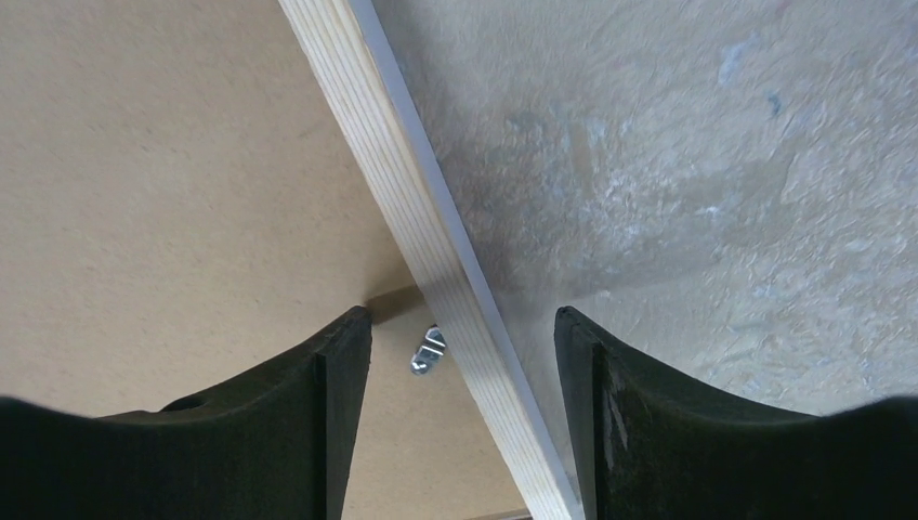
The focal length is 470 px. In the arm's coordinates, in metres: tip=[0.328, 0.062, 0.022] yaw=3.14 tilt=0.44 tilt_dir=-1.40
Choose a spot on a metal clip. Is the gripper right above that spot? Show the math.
Metal clip: at (431, 349)
Going straight down, the gripper lands at: (462, 315)
Error right in the image ≈ -0.011 m
Error up in the image ≈ -0.017 m
Image right, in the arm's axes = (cos(yaw), sin(yaw)) = (cos(3.14), sin(3.14)) = (-1.000, 0.002)
Image up, in the arm's axes = (-sin(yaw), cos(yaw)) = (-0.002, -1.000)
Move = error right × image right + error up × image up = -0.011 × (-1.000, 0.002) + (-0.017) × (-0.002, -1.000) = (0.011, 0.017) m
New position = tip + move = (0.328, 0.062) + (0.011, 0.017) = (0.339, 0.079) m
Length of the move = √(0.011² + 0.017²) = 0.02025 m
Lined up (within 0.02 m)? 0.02025 ≥ 0.02, so no
